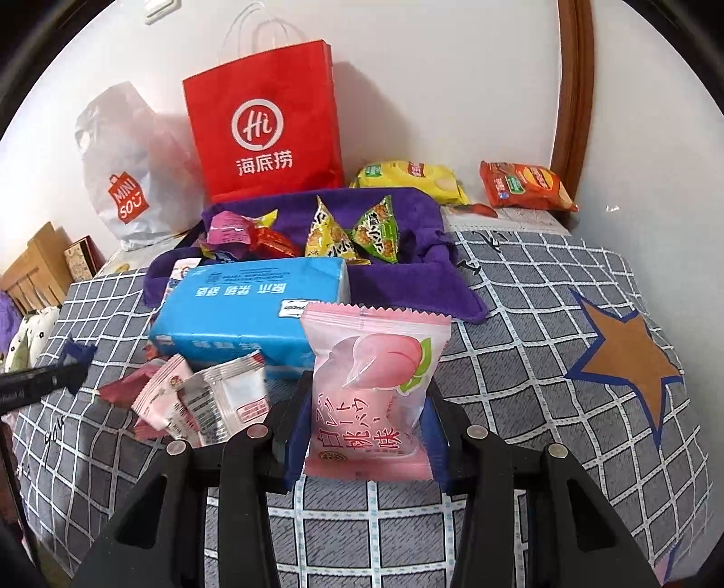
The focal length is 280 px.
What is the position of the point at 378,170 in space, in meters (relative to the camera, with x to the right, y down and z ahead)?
(0.017, -0.221, 0.412)

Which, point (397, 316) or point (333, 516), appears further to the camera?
point (333, 516)

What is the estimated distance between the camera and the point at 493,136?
1.417 ft

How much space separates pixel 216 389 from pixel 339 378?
4.14 inches

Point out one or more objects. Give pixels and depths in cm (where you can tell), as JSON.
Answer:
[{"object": "red paper bag", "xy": [267, 131], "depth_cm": 33.3}, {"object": "pink peach snack packet", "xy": [373, 385], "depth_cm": 9.1}, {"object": "purple cloth", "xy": [407, 276], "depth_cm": 23.5}, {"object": "blue tissue pack", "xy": [254, 312], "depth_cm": 17.5}, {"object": "white Miniso bag", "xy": [122, 181]}]

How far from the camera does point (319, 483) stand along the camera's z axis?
0.460ft

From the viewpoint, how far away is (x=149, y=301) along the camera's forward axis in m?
0.265

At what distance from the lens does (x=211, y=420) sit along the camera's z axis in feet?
0.460

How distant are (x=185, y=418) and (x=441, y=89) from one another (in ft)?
1.885

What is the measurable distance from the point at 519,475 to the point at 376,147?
52.5cm

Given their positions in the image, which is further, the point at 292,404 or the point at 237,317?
the point at 237,317

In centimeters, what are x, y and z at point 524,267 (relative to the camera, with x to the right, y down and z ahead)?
(18.4, -4.8, 28.8)

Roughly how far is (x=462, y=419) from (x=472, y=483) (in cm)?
2.5

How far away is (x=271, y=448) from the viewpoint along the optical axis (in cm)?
7.2

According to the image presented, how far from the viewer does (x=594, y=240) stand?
41.2 centimetres

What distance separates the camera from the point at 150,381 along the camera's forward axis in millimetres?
139

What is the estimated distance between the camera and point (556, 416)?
0.155 meters
